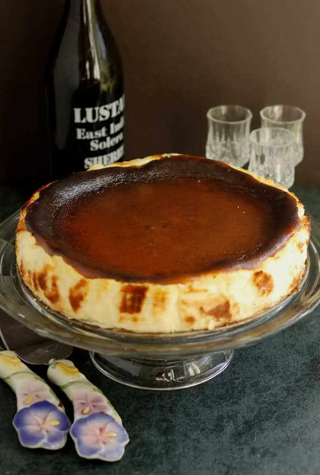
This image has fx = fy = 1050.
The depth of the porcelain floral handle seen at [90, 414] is 80 centimetres.
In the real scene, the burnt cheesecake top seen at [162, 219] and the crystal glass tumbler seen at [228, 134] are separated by 25 centimetres, point to point.
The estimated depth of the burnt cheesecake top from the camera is 86 centimetres.
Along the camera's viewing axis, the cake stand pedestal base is 87 centimetres out.
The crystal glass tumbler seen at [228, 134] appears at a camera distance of 108 centimetres.
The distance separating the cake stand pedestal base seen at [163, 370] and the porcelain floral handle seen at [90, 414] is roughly 9 centimetres.
